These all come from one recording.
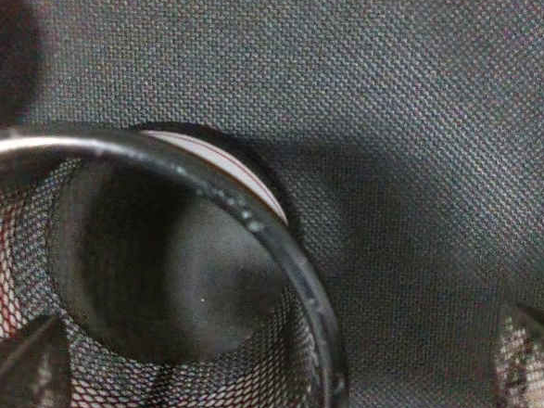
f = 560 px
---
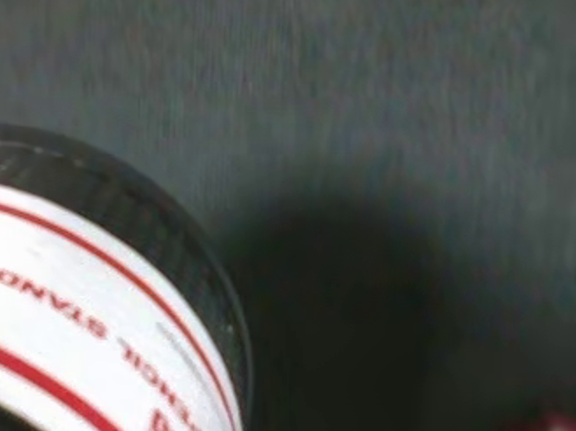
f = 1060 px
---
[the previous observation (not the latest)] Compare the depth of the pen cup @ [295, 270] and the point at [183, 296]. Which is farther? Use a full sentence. Ranking the pen cup @ [295, 270] and the point at [183, 296] by depth, the farther comes out as the point at [183, 296].
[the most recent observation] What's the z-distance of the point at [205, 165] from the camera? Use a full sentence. The camera sees the point at [205, 165] at a depth of 28.6 centimetres.
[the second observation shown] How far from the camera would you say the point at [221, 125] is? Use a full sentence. The range from the camera to the point at [221, 125] is 28.6 centimetres.
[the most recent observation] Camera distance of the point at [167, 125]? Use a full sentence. The image puts the point at [167, 125] at a depth of 28.5 centimetres.
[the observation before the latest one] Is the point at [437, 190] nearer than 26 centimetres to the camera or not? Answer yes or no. yes
